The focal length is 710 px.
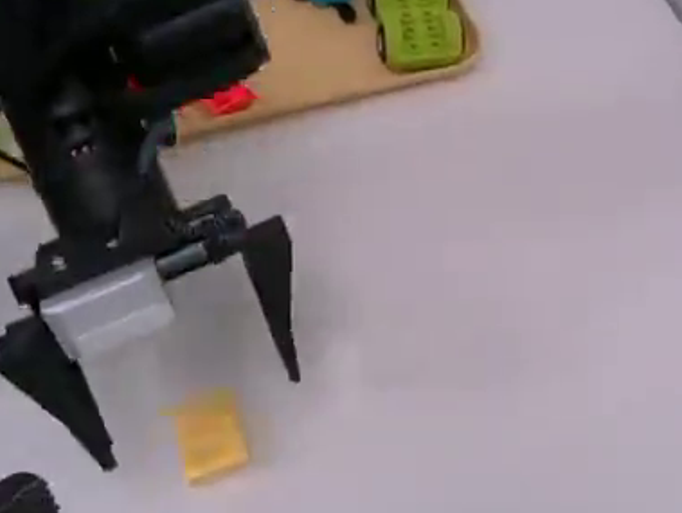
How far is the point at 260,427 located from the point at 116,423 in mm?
80

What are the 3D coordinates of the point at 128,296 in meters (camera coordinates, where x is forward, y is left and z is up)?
(0.264, 0.077, -0.014)

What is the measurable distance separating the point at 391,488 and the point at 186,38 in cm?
24.8

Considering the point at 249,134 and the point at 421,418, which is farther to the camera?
the point at 249,134

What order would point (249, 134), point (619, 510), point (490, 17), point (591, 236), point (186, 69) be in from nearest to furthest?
point (186, 69)
point (619, 510)
point (591, 236)
point (249, 134)
point (490, 17)

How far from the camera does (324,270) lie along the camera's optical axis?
0.444 meters

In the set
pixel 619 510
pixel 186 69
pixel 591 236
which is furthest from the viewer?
pixel 591 236

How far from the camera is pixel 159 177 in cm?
33.8

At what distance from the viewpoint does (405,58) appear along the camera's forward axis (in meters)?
0.502

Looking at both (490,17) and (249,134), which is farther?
(490,17)

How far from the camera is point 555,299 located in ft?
1.406

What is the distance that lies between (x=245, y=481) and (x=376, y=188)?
204mm

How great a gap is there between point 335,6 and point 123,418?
342mm

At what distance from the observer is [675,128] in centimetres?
49.2

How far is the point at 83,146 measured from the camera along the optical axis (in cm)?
31.5

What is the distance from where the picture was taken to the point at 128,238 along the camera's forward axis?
10.57 inches

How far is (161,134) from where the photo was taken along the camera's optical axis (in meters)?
0.341

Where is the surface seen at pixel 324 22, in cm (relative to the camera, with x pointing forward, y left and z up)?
(54.5, 1.2, 18.1)

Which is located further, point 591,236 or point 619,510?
point 591,236

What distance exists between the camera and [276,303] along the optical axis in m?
0.343

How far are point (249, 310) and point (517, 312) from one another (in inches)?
6.41

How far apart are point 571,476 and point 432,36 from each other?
315mm

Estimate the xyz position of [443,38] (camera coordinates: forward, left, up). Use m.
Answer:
(0.507, -0.075, 0.158)
